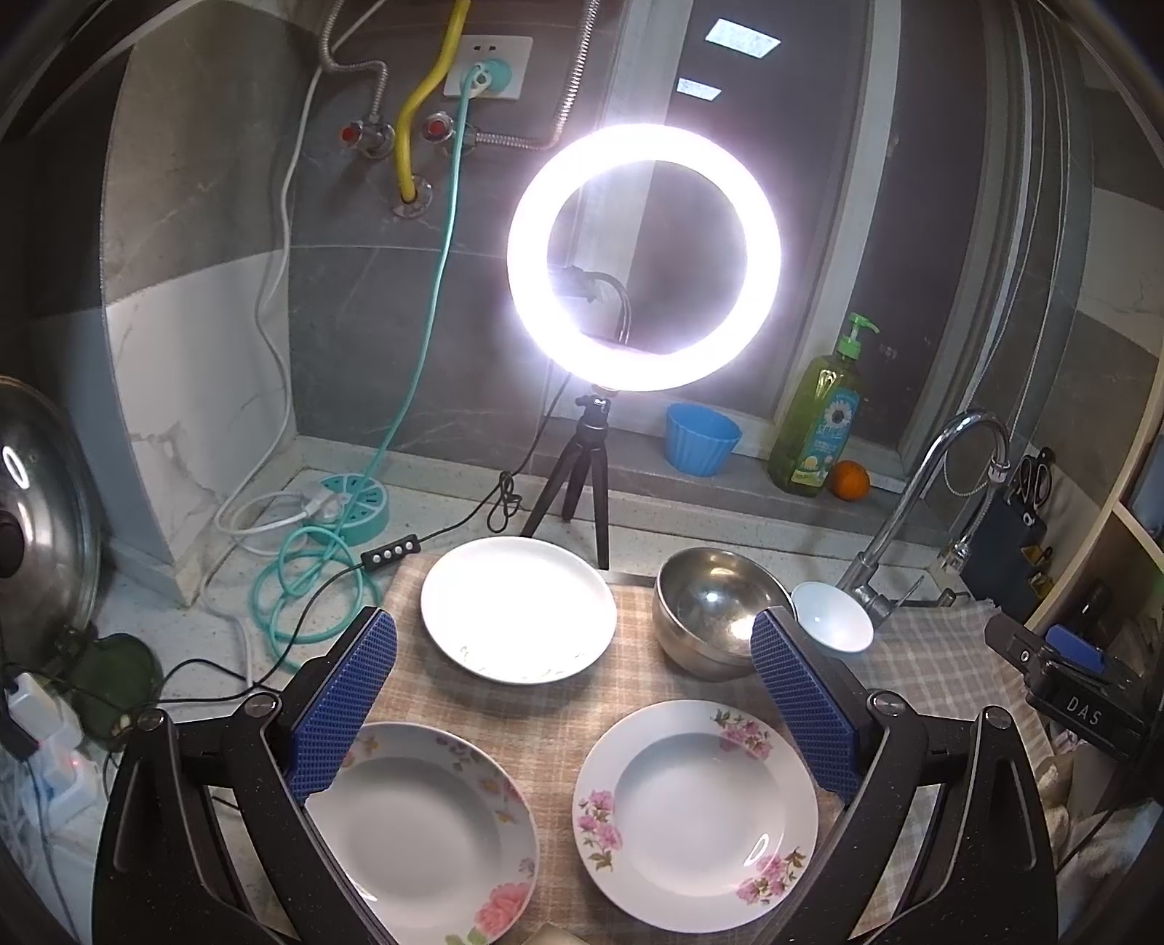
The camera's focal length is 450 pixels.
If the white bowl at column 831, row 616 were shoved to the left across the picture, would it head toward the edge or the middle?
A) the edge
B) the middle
B

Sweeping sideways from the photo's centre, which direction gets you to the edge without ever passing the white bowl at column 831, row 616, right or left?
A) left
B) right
A

